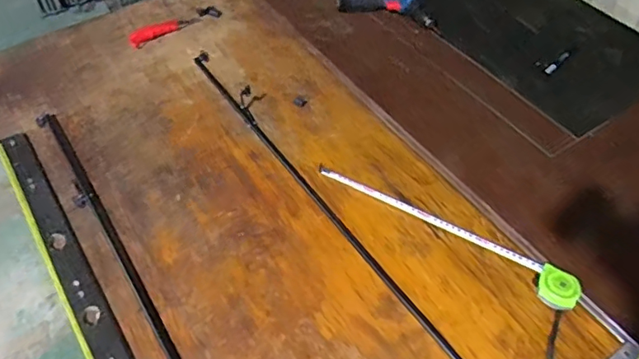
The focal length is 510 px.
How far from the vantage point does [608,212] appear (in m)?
1.096

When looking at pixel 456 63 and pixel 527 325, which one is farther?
pixel 456 63

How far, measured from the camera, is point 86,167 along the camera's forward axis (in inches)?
34.91

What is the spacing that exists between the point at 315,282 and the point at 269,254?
0.281ft

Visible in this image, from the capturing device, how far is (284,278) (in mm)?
790

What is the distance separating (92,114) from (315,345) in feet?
2.002

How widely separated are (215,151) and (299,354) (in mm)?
408

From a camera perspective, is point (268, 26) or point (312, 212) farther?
point (268, 26)

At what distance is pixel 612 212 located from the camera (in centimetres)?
108.8

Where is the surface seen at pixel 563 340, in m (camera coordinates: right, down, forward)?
(0.349, 0.232, 0.753)

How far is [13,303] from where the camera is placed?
1545 mm

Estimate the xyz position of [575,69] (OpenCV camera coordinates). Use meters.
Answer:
(0.582, -0.251, 1.201)

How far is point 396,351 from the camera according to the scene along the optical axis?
72.9cm

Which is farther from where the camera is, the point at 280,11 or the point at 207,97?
the point at 280,11

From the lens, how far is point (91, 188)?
0.862 m

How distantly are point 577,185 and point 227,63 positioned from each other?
2.553 ft

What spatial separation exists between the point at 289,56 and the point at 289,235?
0.452m

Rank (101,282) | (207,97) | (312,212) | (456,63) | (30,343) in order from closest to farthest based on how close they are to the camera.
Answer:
1. (101,282)
2. (312,212)
3. (207,97)
4. (456,63)
5. (30,343)

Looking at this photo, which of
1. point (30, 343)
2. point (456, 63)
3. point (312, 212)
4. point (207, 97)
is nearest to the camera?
point (312, 212)

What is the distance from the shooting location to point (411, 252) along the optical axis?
2.712 ft

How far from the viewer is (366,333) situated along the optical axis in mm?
744

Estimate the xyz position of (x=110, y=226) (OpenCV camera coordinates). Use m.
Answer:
(-0.347, 0.077, 0.821)

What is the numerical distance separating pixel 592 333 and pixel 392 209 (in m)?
0.338
